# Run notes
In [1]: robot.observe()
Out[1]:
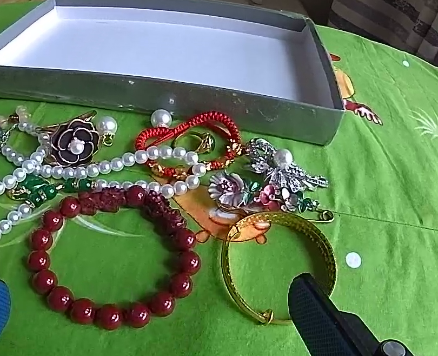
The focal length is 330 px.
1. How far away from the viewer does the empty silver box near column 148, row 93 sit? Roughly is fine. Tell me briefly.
Depth: 21 cm.
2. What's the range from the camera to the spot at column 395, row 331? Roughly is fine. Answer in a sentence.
It's roughly 15 cm from the lens.
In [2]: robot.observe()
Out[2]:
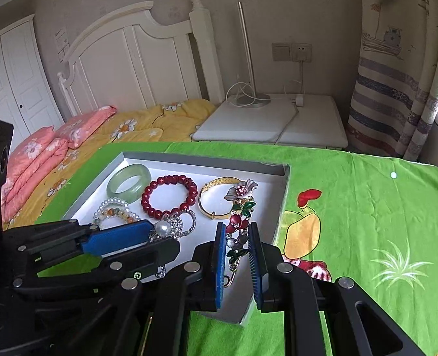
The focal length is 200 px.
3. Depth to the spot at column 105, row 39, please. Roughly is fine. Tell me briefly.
Approximately 89 cm.
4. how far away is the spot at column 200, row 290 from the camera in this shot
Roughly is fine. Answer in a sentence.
It's about 7 cm away.
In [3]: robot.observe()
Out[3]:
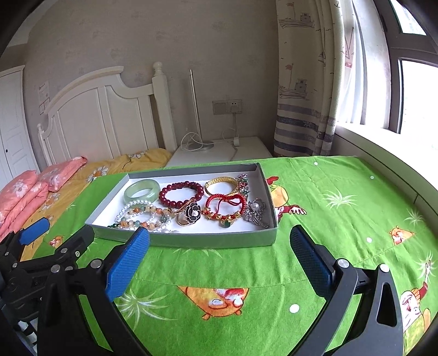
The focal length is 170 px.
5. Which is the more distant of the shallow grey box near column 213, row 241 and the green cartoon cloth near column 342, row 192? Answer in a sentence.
I think the green cartoon cloth.
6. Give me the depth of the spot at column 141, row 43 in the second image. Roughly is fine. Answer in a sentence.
It's about 87 cm away.
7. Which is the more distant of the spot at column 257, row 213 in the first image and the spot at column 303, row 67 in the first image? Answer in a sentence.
It would be the spot at column 303, row 67 in the first image.
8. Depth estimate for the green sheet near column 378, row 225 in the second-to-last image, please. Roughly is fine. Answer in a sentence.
It's roughly 16 cm from the lens.
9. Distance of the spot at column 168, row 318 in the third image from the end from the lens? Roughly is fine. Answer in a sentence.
It's 14 cm away.
